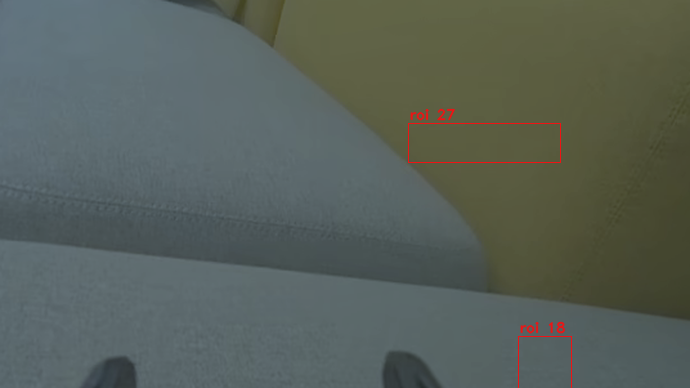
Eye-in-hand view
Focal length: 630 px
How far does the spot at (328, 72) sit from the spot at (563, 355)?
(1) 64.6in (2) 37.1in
2
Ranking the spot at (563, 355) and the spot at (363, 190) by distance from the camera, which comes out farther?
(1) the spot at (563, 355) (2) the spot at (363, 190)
2
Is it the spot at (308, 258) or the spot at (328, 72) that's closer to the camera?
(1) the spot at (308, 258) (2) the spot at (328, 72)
1
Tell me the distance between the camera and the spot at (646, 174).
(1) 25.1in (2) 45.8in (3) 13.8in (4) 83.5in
1
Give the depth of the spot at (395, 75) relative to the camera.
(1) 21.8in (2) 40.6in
2
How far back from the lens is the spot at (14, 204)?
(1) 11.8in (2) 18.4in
2
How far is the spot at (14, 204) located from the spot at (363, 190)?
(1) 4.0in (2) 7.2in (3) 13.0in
3
